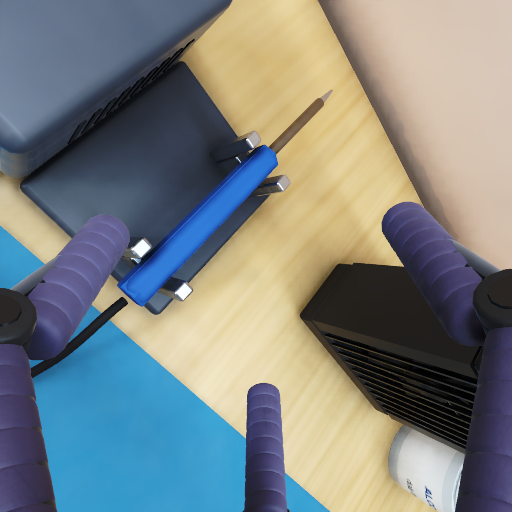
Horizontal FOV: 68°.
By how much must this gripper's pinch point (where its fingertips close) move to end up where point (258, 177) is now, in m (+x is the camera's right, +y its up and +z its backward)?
(0.001, 0.061, -0.095)

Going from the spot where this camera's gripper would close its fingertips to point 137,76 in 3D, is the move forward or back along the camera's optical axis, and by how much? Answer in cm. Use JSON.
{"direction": "forward", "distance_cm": 3.6}

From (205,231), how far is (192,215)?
11 mm

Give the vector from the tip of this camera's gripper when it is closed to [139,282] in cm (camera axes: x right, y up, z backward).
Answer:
(-5.9, 0.1, -6.0)

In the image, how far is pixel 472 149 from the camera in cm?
34.4

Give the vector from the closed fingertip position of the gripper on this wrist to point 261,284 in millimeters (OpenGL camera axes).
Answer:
(4, -8, -170)

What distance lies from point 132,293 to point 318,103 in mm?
173

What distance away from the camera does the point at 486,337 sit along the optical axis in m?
0.07

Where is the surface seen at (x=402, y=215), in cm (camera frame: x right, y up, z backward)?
(4.1, 1.1, -10.6)

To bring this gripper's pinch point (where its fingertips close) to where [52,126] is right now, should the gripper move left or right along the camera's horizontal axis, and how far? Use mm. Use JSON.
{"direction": "left", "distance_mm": 76}

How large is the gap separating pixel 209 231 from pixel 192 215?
0.042 ft

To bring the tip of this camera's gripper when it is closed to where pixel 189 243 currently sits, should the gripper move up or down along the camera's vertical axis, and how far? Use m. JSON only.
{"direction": "up", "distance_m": 0.021}

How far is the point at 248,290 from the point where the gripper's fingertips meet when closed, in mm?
165

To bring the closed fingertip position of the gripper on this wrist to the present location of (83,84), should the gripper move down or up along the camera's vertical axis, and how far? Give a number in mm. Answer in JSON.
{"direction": "up", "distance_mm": 80}

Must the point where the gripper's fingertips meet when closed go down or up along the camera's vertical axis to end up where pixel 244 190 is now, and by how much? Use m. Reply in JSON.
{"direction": "up", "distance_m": 0.053}

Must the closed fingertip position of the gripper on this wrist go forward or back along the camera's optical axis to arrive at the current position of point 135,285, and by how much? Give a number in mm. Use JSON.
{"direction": "forward", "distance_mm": 59}

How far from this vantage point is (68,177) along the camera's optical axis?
0.21 meters

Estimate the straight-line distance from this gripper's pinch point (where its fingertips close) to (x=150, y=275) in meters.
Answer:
0.08

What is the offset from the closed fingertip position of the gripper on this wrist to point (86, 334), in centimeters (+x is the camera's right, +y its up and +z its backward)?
(-8.5, -2.4, -5.7)

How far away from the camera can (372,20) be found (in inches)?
12.46
